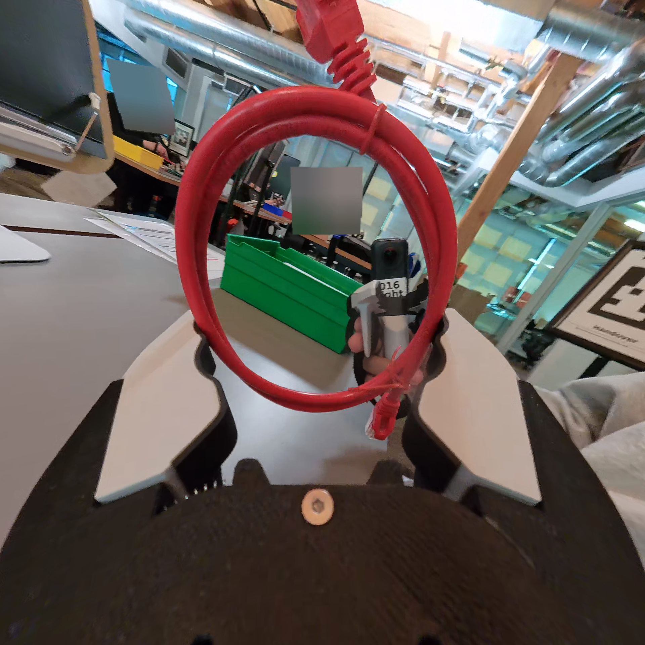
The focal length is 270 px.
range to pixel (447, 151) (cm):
457.5
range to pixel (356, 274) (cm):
300.6
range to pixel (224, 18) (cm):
420.0
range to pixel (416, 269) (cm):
212.8
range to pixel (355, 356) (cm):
28.2
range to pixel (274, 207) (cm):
440.5
